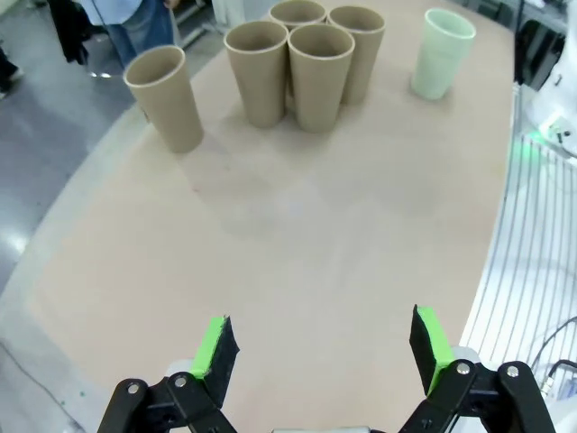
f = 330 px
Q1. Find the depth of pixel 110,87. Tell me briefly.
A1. The depth is 191.6 cm.

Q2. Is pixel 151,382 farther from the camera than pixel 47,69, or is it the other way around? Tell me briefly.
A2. Pixel 47,69, by depth.

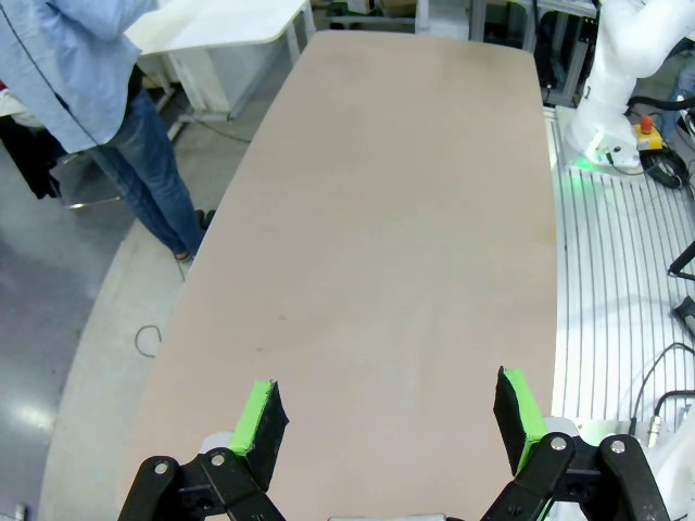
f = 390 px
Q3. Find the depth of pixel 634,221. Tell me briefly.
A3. The depth is 77.3 cm.

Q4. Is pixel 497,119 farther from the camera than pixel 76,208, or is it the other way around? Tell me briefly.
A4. Pixel 76,208, by depth.

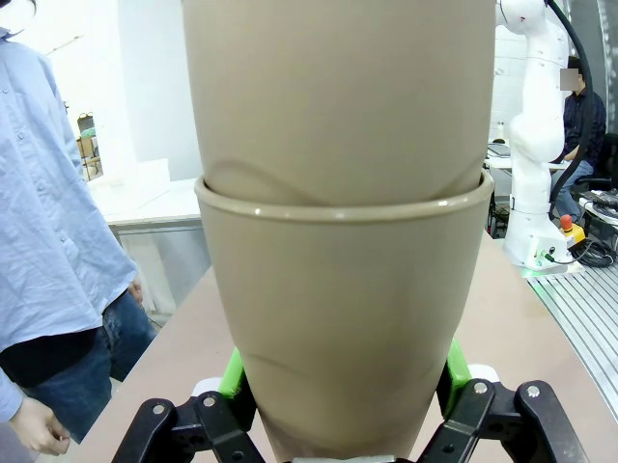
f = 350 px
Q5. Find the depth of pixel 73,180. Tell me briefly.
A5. The depth is 52.5 cm.

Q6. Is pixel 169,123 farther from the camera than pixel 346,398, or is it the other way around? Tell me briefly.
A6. Pixel 169,123, by depth.

